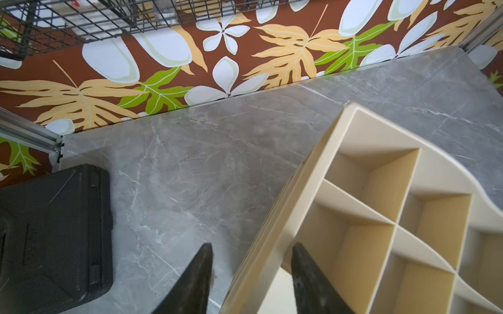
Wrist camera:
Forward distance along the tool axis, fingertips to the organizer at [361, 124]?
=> About 6.3 centimetres.
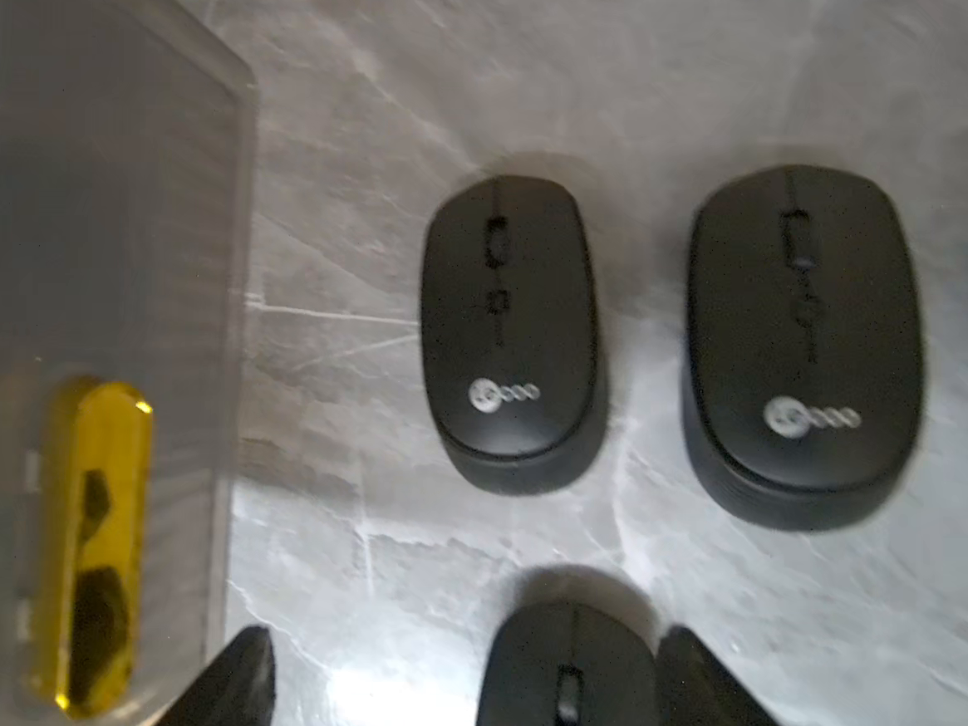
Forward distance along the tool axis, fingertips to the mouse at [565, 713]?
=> About 4.2 centimetres.
